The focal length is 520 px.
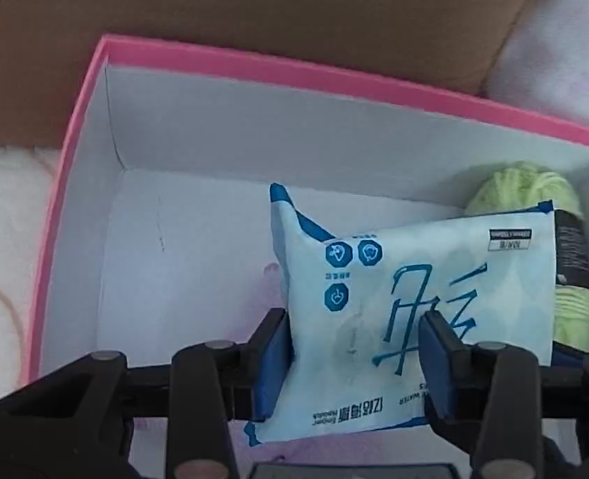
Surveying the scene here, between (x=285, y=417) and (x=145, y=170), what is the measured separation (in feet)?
0.62

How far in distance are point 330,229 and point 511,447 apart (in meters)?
0.24

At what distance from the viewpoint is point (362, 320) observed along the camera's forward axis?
139 mm

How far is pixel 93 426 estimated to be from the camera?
0.07 metres

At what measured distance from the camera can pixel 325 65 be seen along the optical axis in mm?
221

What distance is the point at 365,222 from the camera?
12.15 inches

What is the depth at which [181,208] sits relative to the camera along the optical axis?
0.28 metres

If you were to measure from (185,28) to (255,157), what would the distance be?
0.09m

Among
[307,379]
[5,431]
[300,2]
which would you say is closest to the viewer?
[5,431]

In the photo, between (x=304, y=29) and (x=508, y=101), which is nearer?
(x=304, y=29)

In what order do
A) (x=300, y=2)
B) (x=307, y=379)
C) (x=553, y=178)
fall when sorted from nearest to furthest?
1. (x=307, y=379)
2. (x=300, y=2)
3. (x=553, y=178)

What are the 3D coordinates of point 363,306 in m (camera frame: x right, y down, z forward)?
(0.018, 0.018, 0.138)

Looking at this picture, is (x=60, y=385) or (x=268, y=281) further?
(x=268, y=281)

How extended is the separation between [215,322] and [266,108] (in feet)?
0.36

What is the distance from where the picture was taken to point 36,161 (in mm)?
273

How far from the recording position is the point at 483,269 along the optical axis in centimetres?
14.5

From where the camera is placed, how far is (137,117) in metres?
0.24

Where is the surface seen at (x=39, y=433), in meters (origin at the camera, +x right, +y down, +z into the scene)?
(-0.039, 0.030, 0.068)

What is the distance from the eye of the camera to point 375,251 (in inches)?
5.39

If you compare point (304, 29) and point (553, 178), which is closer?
point (304, 29)

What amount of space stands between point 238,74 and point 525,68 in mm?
162

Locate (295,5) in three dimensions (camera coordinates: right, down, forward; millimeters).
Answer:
(-1, -93, 194)

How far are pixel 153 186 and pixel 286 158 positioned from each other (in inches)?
3.07
